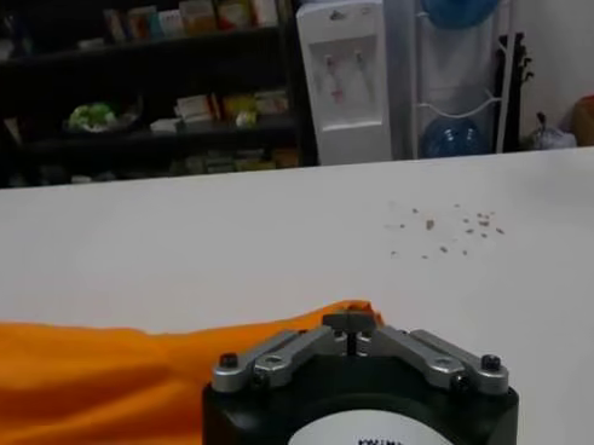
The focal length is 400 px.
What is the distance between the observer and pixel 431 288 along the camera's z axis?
34.6 centimetres

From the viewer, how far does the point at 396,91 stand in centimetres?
177.4

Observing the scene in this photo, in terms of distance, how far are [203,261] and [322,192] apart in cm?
17.4

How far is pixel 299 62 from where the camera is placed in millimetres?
1750

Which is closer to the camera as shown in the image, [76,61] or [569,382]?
[569,382]

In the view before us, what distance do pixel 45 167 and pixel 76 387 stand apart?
2.35 m

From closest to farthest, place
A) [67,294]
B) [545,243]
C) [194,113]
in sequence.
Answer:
[545,243], [67,294], [194,113]

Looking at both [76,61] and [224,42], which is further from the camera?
[76,61]

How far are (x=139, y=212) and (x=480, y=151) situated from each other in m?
1.42

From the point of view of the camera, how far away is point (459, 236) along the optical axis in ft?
1.30

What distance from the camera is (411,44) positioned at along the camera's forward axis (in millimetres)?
1606

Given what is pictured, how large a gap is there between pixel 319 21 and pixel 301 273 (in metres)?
1.21

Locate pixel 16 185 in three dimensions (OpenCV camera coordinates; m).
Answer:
(-1.627, -0.215, 2.422)

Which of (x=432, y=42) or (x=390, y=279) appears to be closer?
(x=390, y=279)

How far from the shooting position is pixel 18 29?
1.76 metres

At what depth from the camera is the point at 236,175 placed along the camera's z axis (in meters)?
0.60

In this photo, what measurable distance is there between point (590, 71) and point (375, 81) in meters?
0.99

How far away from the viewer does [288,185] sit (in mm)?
548

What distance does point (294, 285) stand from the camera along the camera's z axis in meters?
0.38

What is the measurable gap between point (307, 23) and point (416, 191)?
1.10 meters

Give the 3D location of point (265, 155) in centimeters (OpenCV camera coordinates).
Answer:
(-15.5, -34.0, 202.8)

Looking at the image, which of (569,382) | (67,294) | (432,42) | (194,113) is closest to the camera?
(569,382)

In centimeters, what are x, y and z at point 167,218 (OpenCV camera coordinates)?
(-17.0, -0.6, 53.7)
